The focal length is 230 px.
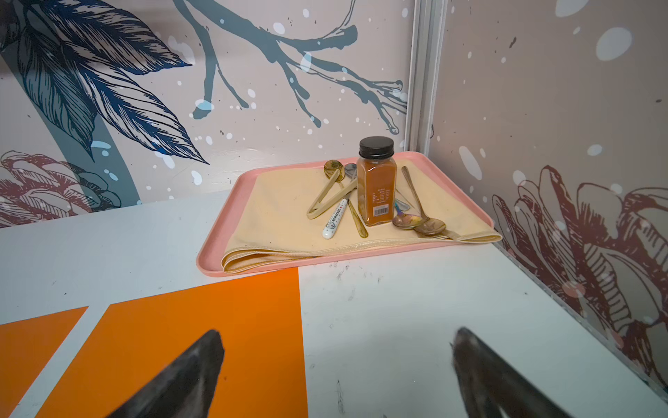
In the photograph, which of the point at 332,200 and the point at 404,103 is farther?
the point at 404,103

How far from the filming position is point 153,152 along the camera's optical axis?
0.45 meters

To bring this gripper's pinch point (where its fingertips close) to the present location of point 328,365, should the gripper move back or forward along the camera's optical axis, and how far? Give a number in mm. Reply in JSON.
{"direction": "forward", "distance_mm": 102}

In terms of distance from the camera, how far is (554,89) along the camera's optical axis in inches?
9.87

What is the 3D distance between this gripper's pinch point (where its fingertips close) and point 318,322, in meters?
0.14

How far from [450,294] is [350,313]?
0.341 ft

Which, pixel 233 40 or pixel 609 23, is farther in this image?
pixel 233 40

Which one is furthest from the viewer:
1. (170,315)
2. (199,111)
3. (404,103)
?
(404,103)

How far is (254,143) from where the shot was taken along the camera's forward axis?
480 millimetres

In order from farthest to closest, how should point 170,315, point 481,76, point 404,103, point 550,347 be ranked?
point 404,103
point 481,76
point 170,315
point 550,347

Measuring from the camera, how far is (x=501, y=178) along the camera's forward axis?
334 mm

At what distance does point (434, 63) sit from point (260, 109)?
1.097 feet

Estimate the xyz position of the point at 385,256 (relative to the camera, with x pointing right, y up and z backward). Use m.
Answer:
(0.062, -0.058, -0.289)

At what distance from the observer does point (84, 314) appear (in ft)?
0.83

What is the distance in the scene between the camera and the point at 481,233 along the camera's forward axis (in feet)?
0.89

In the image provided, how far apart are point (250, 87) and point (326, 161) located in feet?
0.64

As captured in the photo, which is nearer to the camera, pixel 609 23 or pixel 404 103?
pixel 609 23

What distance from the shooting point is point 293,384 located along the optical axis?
18.7 cm

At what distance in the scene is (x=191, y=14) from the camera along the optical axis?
0.38 meters

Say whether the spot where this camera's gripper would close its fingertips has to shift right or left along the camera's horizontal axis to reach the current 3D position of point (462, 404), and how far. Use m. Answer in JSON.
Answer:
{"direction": "right", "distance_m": 0.092}

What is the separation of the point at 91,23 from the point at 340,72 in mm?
395

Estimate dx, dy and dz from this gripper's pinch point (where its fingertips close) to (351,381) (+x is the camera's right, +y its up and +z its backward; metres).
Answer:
(0.013, -0.079, -0.091)

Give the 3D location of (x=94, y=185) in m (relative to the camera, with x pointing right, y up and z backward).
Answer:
(-0.456, 0.036, -0.443)

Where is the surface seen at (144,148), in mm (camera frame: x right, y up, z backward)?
(-357, 101, -438)

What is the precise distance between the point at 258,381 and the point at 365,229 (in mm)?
199

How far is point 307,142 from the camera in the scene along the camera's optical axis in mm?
504

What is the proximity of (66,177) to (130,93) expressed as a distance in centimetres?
19.5
